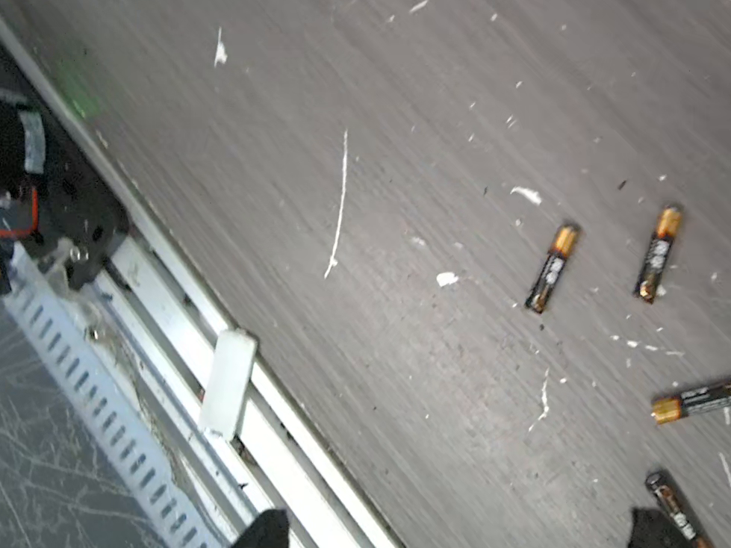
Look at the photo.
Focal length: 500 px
In this photo, of the surface at (526, 60) and the table among white scraps near (337, 206), the more distant one is the table among white scraps near (337, 206).
In the real scene, the surface at (590, 195) and the table among white scraps near (337, 206) are separated by 0.14 meters, point to point.
Along the camera's viewing axis, the surface at (149, 446) is 0.36 meters out.
Between the surface at (283, 56) and the surface at (87, 428), the one that lies farther from the camera is the surface at (87, 428).
The distance from the camera to the surface at (590, 195) comes out to 0.23 meters.
